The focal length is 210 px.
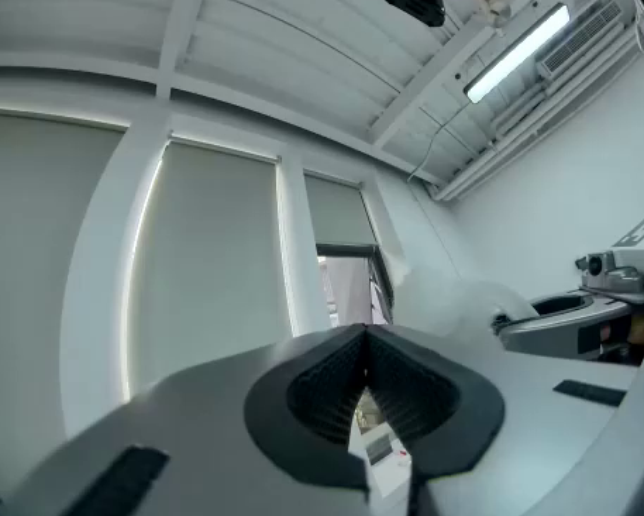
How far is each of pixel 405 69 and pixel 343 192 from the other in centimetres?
112.0

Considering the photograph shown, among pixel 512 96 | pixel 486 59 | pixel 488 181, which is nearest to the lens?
pixel 486 59

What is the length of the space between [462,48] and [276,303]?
2.02m

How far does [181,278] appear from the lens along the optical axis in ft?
3.02

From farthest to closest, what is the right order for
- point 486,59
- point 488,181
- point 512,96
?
point 488,181, point 512,96, point 486,59

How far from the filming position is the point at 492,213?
1.97 metres

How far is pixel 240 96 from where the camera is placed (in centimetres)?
106.8

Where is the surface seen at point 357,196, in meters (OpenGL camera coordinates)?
(0.309, 0.550, -1.835)

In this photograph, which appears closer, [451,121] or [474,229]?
[451,121]

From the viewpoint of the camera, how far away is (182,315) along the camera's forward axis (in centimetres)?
86.8

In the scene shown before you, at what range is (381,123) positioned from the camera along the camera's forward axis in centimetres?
151.6

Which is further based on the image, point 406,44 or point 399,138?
point 399,138

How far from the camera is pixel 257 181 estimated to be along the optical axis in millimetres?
1344

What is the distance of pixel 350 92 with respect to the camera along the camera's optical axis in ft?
4.25

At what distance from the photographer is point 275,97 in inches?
46.96

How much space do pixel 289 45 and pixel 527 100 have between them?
2352mm

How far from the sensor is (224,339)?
0.92 meters

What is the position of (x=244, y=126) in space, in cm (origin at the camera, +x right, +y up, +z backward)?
(-53.8, 83.4, -122.1)

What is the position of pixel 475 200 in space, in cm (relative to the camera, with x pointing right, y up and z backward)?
(189.2, 66.9, -213.9)

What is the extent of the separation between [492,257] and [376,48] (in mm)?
2426

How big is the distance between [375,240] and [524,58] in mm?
1899

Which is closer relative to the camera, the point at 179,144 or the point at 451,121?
the point at 179,144

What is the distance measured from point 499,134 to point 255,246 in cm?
252.6
